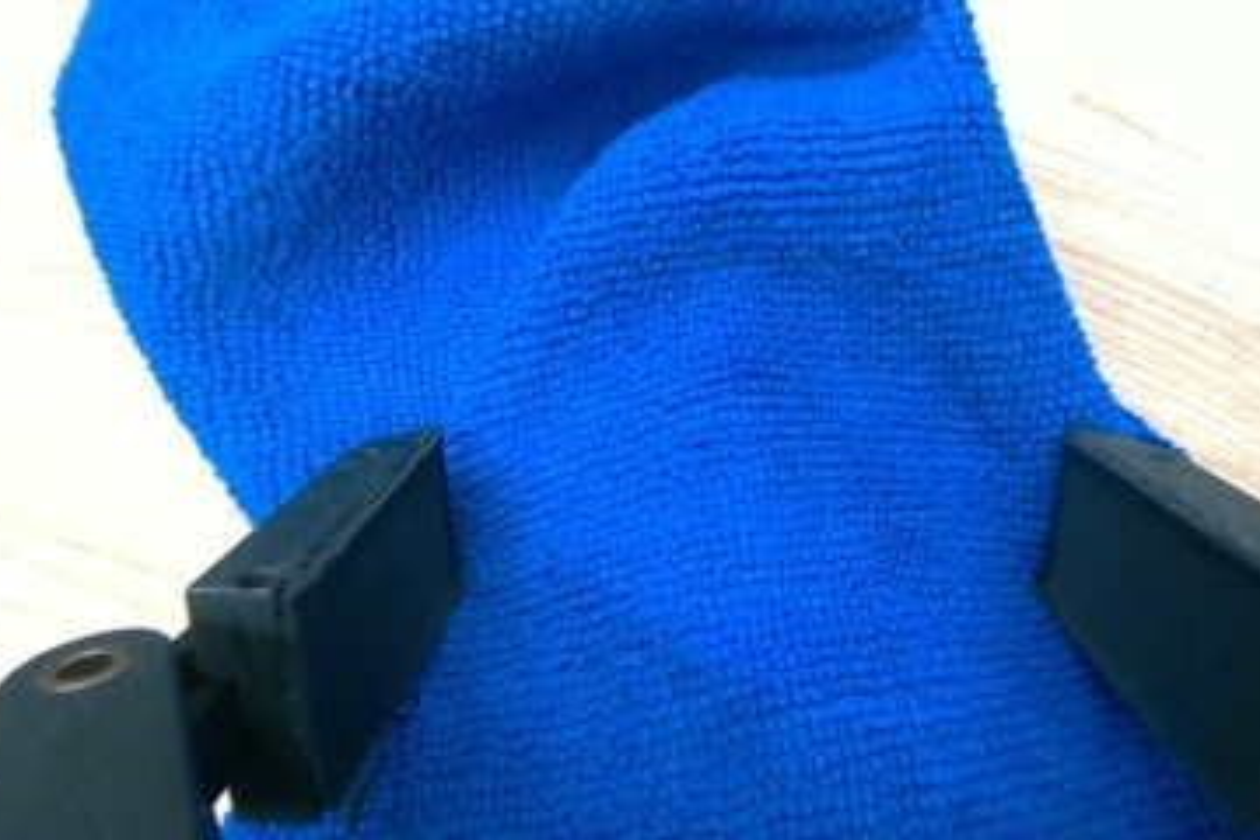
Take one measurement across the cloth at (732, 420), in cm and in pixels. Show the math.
Physical size: about 11.3 cm
Opposite edges: (187, 420), (1142, 420)
Apparent size = 1142 - 187 = 955 px
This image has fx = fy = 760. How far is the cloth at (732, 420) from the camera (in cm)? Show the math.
Depth = focal length * physical size / apparent size = 760 * 11.3 / 955 = 9.0 cm
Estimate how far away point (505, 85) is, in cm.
9.1
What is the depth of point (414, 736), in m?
0.082
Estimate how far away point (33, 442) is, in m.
0.125
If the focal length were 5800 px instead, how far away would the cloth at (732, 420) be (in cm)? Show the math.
Depth = focal length * physical size / apparent size = 5800 * 11.3 / 955 = 68.6 cm
